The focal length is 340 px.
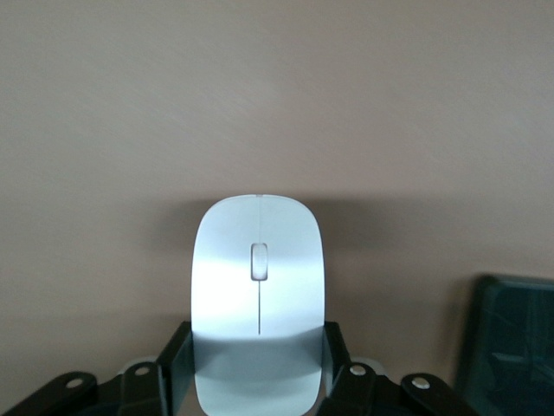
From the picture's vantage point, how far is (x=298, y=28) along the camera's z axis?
16.8 cm

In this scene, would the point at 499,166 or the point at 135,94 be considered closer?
the point at 135,94

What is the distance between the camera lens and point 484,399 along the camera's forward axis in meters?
0.196

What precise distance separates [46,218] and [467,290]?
0.237m

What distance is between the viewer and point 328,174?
0.180 meters

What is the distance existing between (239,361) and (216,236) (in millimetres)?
53

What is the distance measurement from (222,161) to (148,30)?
0.072 m

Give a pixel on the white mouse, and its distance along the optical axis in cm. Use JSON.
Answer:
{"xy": [259, 295], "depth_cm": 13.6}

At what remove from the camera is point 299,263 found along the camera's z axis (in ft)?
0.455

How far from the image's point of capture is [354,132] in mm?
178

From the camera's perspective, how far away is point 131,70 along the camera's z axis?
165mm

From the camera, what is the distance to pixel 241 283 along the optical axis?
0.444 ft

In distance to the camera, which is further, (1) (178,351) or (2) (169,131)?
(2) (169,131)

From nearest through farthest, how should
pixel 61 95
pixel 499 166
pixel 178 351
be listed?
pixel 178 351, pixel 61 95, pixel 499 166

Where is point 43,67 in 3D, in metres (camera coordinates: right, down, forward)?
(-0.115, -0.070, 0.161)

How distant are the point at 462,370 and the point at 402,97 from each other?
0.533 ft

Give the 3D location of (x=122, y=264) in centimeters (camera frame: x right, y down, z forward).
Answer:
(-8.4, 2.8, 17.9)

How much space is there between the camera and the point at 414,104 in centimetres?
17.8
